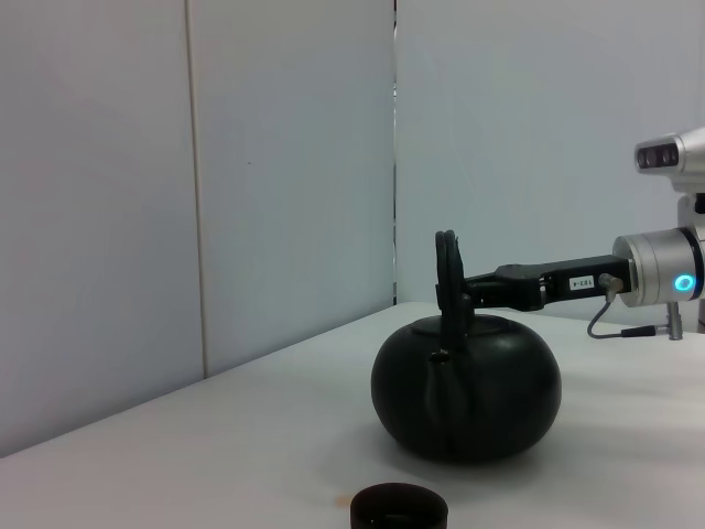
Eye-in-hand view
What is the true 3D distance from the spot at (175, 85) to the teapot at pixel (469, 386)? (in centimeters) 37.1cm.
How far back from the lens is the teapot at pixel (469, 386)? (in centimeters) 43.8cm.
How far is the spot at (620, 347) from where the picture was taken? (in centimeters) 73.9cm.
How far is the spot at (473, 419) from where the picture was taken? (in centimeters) 43.7cm.
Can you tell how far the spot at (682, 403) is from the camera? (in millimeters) 571mm.
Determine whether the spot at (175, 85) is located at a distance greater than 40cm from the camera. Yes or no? Yes.
